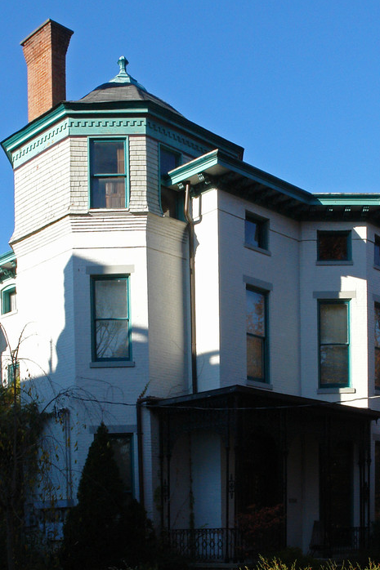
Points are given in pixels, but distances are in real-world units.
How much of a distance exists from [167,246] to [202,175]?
1.90 meters

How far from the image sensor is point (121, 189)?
1998 centimetres

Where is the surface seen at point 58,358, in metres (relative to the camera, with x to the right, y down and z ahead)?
(-3.11, 1.75, 19.68)

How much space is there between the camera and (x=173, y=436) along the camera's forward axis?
18.6 metres

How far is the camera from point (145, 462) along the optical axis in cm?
1856

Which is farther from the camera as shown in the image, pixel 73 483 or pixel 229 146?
pixel 229 146

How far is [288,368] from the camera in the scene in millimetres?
21206

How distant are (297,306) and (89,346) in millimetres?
5814

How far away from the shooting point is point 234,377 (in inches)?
763

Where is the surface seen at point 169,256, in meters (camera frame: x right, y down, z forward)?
(-0.49, -0.68, 20.12)

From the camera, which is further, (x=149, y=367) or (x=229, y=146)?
(x=229, y=146)

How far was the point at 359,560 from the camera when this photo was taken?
61.9 ft

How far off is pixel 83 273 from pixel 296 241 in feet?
19.8

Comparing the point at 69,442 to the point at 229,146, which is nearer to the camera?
the point at 69,442

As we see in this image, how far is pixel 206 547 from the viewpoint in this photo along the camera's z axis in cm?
1768

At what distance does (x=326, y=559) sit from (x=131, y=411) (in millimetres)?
5342

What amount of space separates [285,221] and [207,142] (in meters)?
2.91

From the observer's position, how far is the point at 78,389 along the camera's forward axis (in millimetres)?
18835

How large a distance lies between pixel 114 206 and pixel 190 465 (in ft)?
20.9

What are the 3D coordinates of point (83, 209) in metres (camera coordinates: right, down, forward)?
(-2.51, -1.78, 19.70)

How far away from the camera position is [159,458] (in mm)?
18676
